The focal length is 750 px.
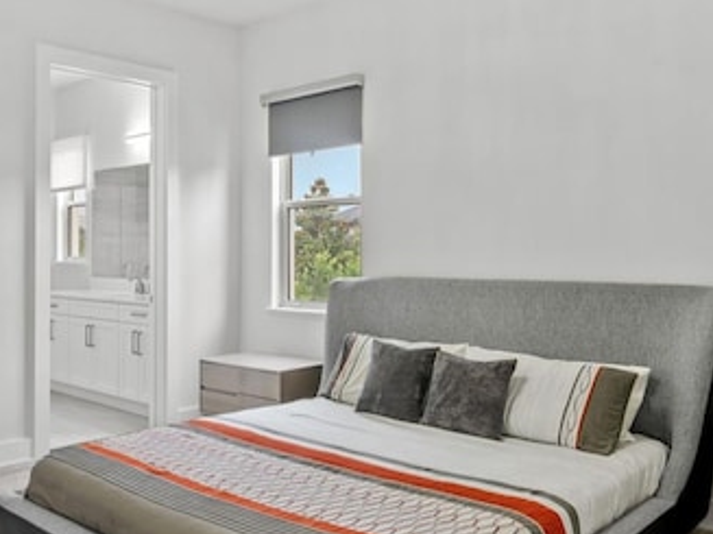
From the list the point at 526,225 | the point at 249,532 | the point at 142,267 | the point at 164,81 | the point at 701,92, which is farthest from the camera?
the point at 142,267

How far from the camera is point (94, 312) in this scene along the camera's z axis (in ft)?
19.2

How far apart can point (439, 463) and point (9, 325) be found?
270 centimetres

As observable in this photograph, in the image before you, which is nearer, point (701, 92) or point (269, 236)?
point (701, 92)

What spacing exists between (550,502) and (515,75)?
229cm

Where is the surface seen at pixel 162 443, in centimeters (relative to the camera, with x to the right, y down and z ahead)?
(-77, 70, 300)

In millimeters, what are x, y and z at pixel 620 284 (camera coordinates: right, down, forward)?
(1194, 78, 3387)

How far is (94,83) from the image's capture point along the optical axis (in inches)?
261

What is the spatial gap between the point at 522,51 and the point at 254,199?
2234 millimetres

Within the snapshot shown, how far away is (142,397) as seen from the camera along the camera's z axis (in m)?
5.32

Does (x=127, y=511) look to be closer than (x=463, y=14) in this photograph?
Yes

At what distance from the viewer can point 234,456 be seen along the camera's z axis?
9.34 feet

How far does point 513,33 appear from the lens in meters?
3.87

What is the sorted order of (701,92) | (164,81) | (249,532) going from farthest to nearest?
(164,81), (701,92), (249,532)

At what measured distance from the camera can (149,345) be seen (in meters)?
5.04

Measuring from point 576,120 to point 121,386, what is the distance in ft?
12.2

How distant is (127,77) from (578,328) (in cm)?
314

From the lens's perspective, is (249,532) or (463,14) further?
(463,14)

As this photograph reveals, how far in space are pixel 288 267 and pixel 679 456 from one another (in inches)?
116

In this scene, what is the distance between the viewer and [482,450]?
2.92 m

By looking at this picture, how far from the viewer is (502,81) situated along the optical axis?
154 inches

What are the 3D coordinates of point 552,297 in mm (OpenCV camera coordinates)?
(927, 143, 3538)

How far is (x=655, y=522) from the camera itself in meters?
2.71
